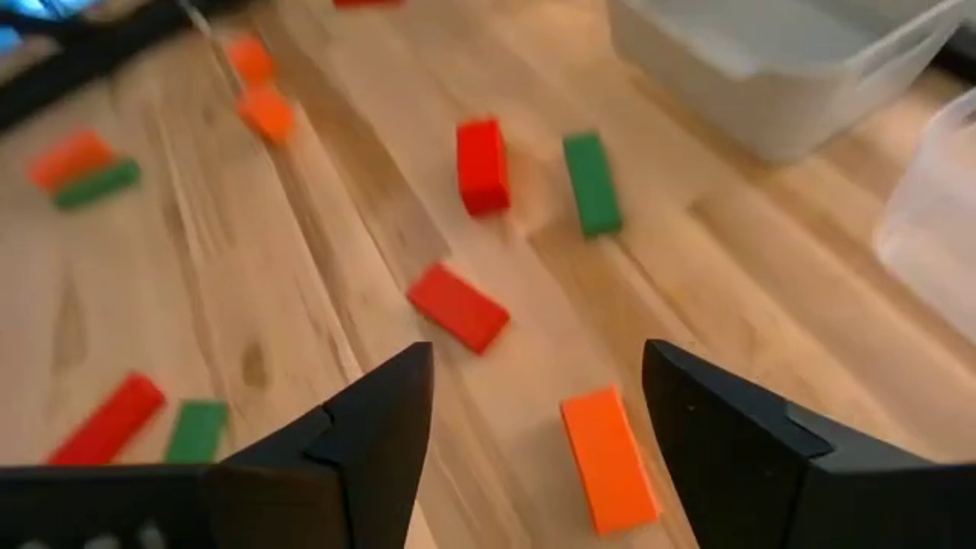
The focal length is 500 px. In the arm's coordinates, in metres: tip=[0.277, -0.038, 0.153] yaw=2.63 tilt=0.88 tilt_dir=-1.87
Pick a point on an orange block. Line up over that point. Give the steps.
Orange block: pixel (595, 418)
Going straight down, the gripper lands at: (596, 454)
Gap right in the image ≈ 0.001 m
Gap up in the image ≈ 0.017 m
Image right, in the arm's axes = (cos(yaw), sin(yaw)) = (cos(2.63), sin(2.63)) = (-0.872, 0.490)
Image up, in the arm's axes = (-sin(yaw), cos(yaw)) = (-0.490, -0.872)
Move = gap right · image right + gap up · image up = 0.001 · (-0.872, 0.490) + 0.017 · (-0.490, -0.872) = (-0.009, -0.014) m
Target = tip + move = (0.277, -0.038) + (-0.009, -0.014) = (0.268, -0.052) m
Distance to move = √((-0.009)² + (-0.014)²) = 0.017 m
Lined up before moving (within 0.02 m)? 0.017 < 0.02, so yes
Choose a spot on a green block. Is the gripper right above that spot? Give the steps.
Green block: pixel (598, 206)
Going straight down, the gripper lands at: (596, 454)
Gap right in the image ≈ 0.013 m
Gap up in the image ≈ 0.148 m
Image right, in the arm's axes = (cos(yaw), sin(yaw)) = (cos(2.63), sin(2.63)) = (-0.872, 0.490)
Image up, in the arm's axes = (-sin(yaw), cos(yaw)) = (-0.490, -0.872)
Move = gap right · image right + gap up · image up = 0.013 · (-0.872, 0.490) + 0.148 · (-0.490, -0.872) = (-0.084, -0.123) m
Target = tip + move = (0.277, -0.038) + (-0.084, -0.123) = (0.193, -0.161) m
Distance to move = √((-0.084)² + (-0.123)²) = 0.149 m
Lined up (within 0.02 m)? 0.149 ≥ 0.02, so no
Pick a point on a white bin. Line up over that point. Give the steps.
White bin: pixel (790, 92)
Going straight down, the gripper lands at: (596, 454)
Gap right in the image ≈ 0.116 m
Gap up in the image ≈ 0.166 m
Image right, in the arm's axes = (cos(yaw), sin(yaw)) = (cos(2.63), sin(2.63)) = (-0.872, 0.490)
Image up, in the arm's axes = (-sin(yaw), cos(yaw)) = (-0.490, -0.872)
Move = gap right · image right + gap up · image up = 0.116 · (-0.872, 0.490) + 0.166 · (-0.490, -0.872) = (-0.182, -0.088) m
Target = tip + move = (0.277, -0.038) + (-0.182, -0.088) = (0.095, -0.126) m
Distance to move = √((-0.182)² + (-0.088)²) = 0.202 m
Lined up before moving (within 0.02 m)? 0.202 ≥ 0.02, so no
